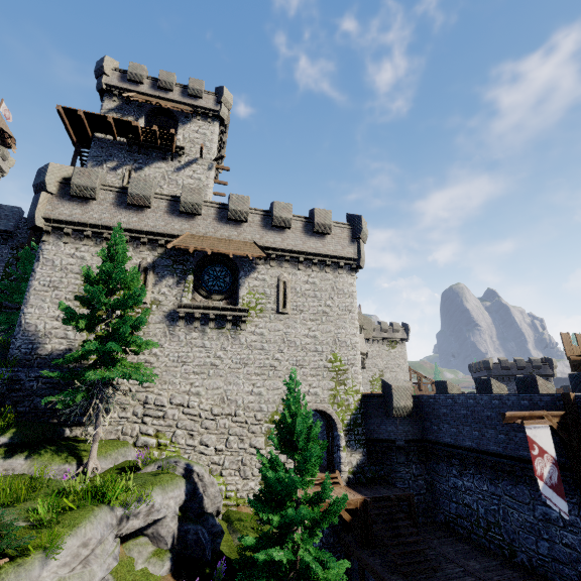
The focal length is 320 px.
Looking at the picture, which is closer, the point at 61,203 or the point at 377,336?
the point at 61,203

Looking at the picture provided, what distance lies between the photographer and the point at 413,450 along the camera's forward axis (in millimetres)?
19946

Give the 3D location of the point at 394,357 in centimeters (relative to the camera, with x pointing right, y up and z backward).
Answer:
(1902, -1216, -5869)

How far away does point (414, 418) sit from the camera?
65.8 feet

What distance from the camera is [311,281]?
876 inches

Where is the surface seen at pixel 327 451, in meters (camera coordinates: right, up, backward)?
(2.31, -10.05, -20.40)

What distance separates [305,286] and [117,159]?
19.1 m

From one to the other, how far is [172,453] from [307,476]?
852 centimetres

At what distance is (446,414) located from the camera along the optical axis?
18.2m

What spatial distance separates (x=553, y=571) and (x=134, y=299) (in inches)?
807

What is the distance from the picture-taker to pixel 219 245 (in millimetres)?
20186

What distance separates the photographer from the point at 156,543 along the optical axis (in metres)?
11.1

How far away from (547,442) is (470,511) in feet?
27.9

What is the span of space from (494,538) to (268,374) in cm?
1349

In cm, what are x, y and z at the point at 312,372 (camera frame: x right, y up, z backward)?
(137, -516, -2041)

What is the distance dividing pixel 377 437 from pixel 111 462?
47.2 ft

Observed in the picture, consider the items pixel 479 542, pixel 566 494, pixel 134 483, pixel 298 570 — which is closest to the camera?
pixel 298 570

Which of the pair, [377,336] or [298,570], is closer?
[298,570]

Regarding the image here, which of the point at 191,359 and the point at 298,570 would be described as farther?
the point at 191,359

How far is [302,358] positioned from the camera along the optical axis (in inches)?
807

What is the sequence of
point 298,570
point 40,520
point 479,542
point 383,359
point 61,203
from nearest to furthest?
point 40,520, point 298,570, point 479,542, point 61,203, point 383,359

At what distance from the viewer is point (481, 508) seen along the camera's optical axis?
1609 centimetres

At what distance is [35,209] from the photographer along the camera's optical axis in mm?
18082
